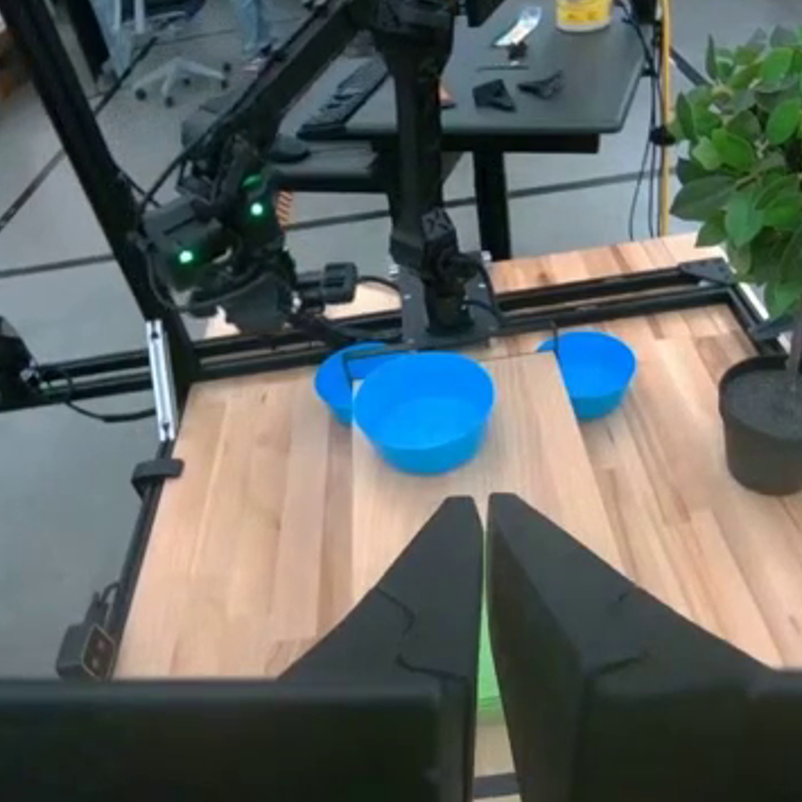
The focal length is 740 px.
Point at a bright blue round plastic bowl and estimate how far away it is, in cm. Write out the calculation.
Position in the image: (428, 396)
Endpoints: (355, 413), (489, 413)
Span in pixels = 489 − 355 = 134 px
Physical span ≈ 11.1 cm
Depth = focal length × physical span ÷ span in pixels = 740 × 11.1 ÷ 134 = 61.3 cm
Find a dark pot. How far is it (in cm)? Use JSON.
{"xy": [785, 443], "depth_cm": 65.5}
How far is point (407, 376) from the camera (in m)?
0.64
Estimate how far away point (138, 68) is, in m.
4.39
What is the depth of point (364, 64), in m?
1.62
